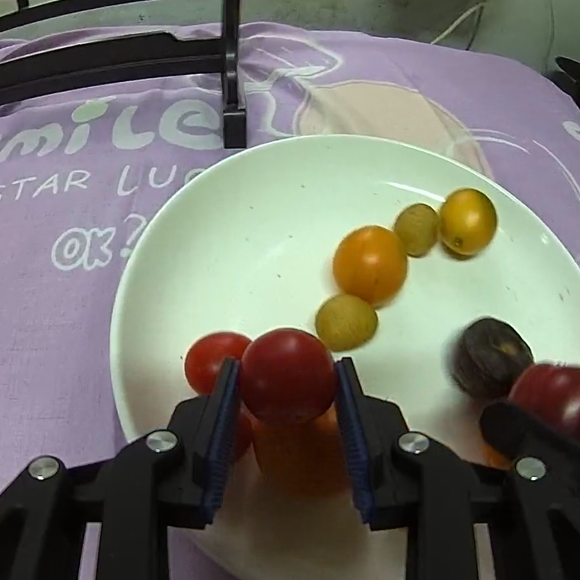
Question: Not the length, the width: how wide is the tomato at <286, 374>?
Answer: 2.7 centimeters

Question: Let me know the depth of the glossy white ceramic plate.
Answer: 20.4 centimeters

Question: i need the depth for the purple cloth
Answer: 21.6 centimeters

